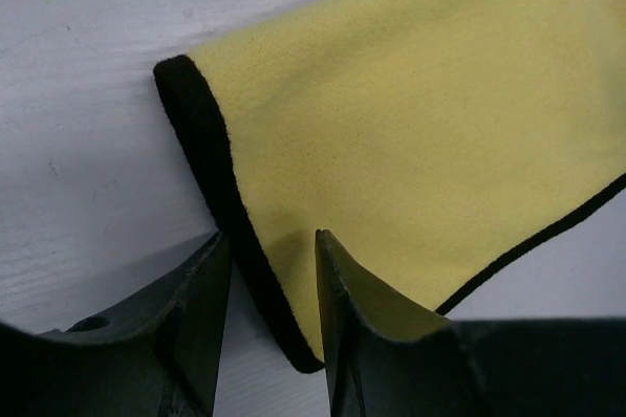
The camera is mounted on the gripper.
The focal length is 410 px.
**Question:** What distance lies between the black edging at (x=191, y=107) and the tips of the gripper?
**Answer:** 0.054 meters

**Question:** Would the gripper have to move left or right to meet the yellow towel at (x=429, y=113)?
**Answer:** right

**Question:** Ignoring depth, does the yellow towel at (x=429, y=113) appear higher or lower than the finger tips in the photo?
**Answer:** higher

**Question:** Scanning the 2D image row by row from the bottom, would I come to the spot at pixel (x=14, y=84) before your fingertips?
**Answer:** no

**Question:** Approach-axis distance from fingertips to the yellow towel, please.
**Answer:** 0.062 meters

